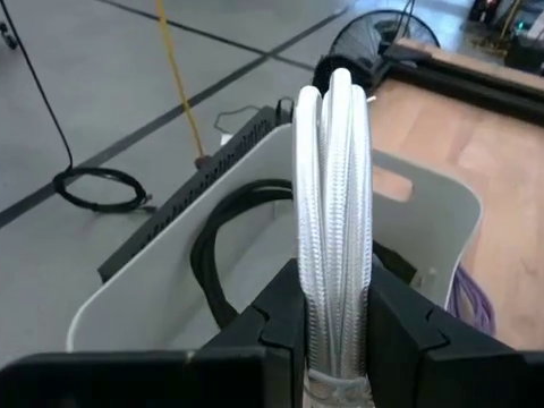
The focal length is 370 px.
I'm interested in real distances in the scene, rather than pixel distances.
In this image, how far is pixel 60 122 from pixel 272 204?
192.8cm

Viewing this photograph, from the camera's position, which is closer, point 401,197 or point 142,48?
point 401,197

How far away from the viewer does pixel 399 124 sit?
1.378 feet

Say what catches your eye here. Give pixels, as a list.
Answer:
- coiled white braided cable (332, 215)

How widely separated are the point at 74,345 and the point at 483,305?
0.765 ft

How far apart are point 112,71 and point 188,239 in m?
2.423

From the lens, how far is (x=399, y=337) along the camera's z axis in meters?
0.065

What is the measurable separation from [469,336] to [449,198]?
17.9 centimetres

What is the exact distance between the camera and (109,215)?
1.425 meters

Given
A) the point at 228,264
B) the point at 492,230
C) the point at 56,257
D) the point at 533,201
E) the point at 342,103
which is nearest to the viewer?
the point at 342,103

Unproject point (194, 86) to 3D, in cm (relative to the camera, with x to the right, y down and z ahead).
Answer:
(-46.1, -70.2, 223.1)

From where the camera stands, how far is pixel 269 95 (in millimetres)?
2232

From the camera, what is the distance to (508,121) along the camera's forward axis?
0.444 metres

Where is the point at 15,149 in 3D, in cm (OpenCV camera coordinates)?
(-113.5, -24.4, 168.5)

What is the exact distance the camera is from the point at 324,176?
9.4cm

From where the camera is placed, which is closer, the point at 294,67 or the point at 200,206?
the point at 200,206

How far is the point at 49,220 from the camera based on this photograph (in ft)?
4.578

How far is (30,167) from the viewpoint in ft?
5.265
